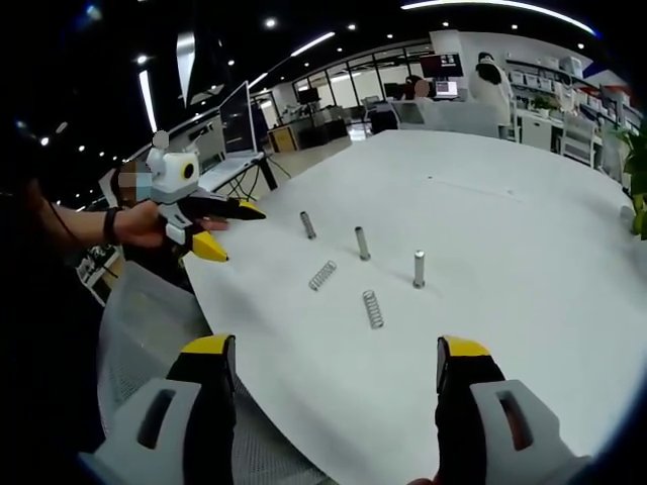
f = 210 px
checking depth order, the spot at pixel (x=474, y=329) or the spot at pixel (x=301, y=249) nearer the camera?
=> The spot at pixel (x=474, y=329).
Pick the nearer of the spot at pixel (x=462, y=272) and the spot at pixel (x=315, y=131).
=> The spot at pixel (x=462, y=272).
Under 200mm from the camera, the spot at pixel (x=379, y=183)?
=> Nope.
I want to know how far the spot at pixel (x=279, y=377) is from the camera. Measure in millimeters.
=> 220mm.
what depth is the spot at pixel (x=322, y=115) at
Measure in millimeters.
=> 4608mm.
